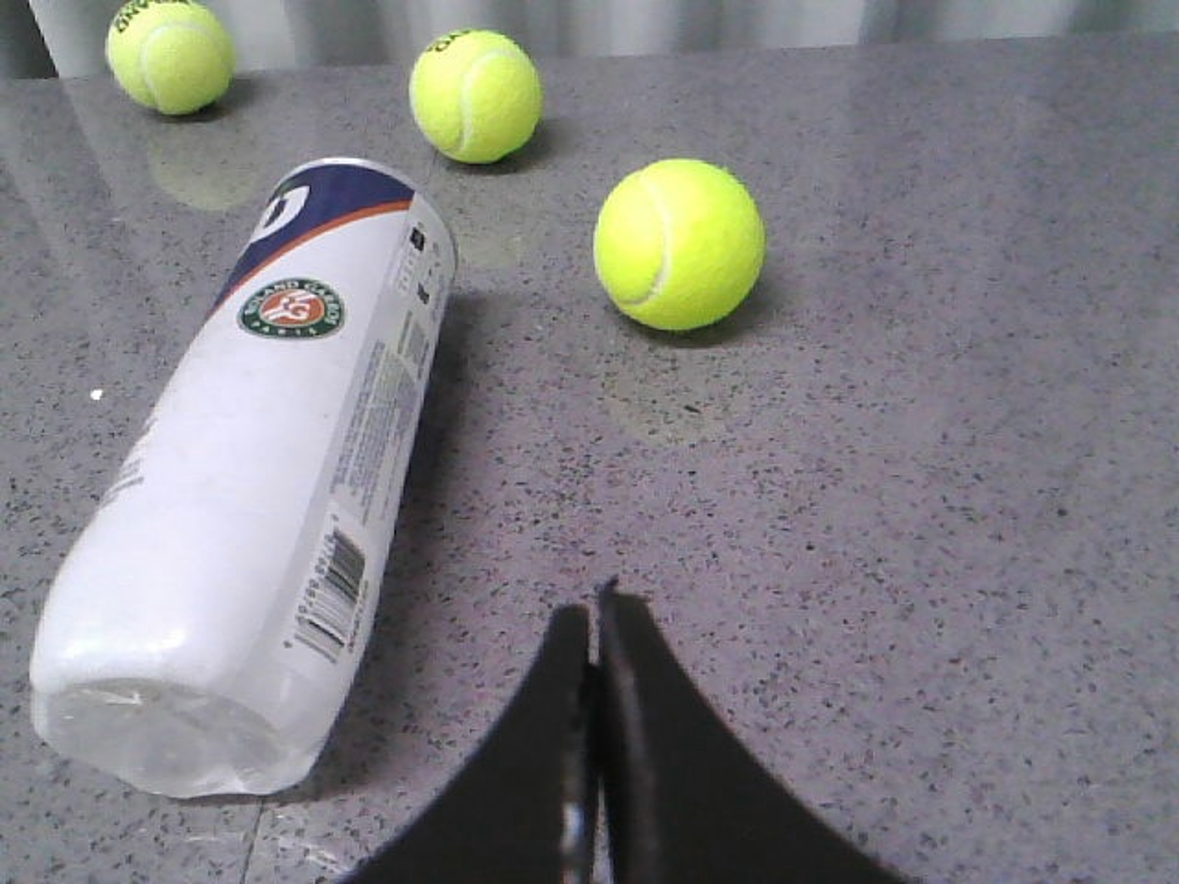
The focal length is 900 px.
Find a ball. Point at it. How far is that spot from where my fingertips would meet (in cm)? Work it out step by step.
Where the fingertips would meet: pixel (607, 669), depth ≈ 11.7 cm
Ball: pixel (682, 231), depth ≈ 33.3 cm
Ahead = object depth − fingertip depth = 33.3 − 11.7 = 21.6 cm
Right of the fingertips ≈ 3.3 cm
Down from the fingertips ≈ -10.2 cm
Distance = √(ahead² + right² + down²) = √(21.6² + 3.3² + (-10.2)²) = 24.1 cm
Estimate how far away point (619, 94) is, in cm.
55.6
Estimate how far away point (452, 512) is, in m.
0.304
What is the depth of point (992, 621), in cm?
26.4
